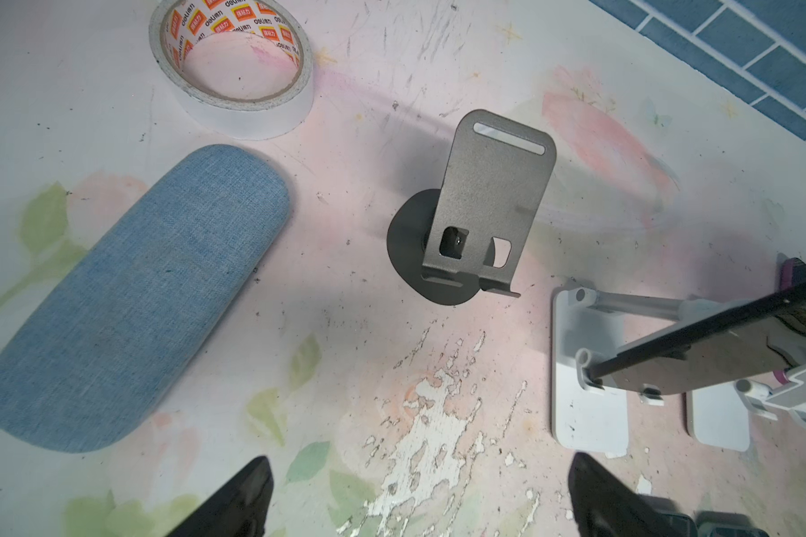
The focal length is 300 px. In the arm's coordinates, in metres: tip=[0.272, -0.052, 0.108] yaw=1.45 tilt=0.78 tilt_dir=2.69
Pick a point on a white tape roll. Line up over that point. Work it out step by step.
White tape roll: at (183, 21)
Going straight down, the gripper lands at: (365, 424)
Error right in the image ≈ -0.129 m
Error up in the image ≈ 0.237 m
Image right, in the arm's axes = (cos(yaw), sin(yaw)) = (cos(1.45), sin(1.45)) = (0.121, 0.993)
Image up, in the arm's axes = (-sin(yaw), cos(yaw)) = (-0.993, 0.121)
Move = error right × image right + error up × image up = -0.129 × (0.121, 0.993) + 0.237 × (-0.993, 0.121) = (-0.251, -0.099) m
New position = tip + move = (0.272, -0.052) + (-0.251, -0.099) = (0.021, -0.151) m
Length of the move = √((-0.251)² + (-0.099)²) = 0.270 m
Lined up already (within 0.02 m)? 0.270 ≥ 0.02, so no
